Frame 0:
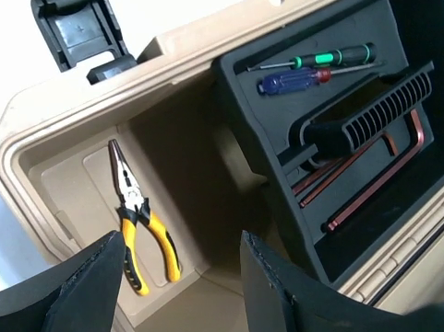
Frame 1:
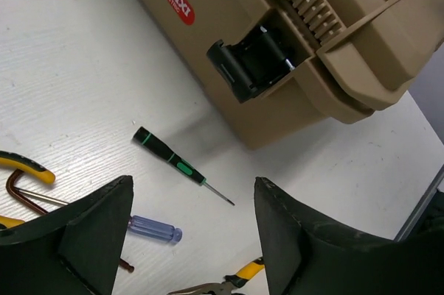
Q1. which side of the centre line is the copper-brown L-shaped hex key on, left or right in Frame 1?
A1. left

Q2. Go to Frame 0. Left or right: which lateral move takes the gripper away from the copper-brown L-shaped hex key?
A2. left

